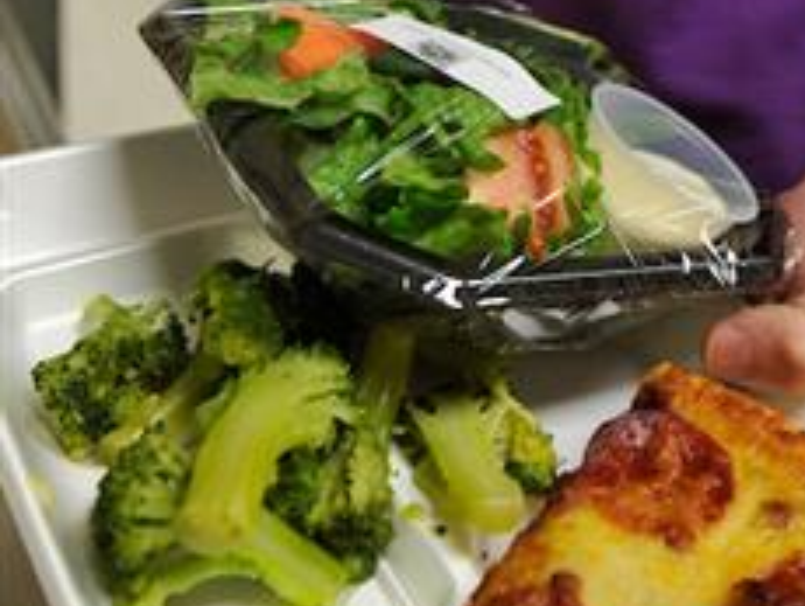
**the camera and the broccoli floret near (222, 495) less than 31 inches apart?**
Yep

**distance camera the salad greens
[inches]**
Approx. 23.4 inches

**Give me the range from the camera to the white dressing cup. [inches]**
Approx. 24.7 inches

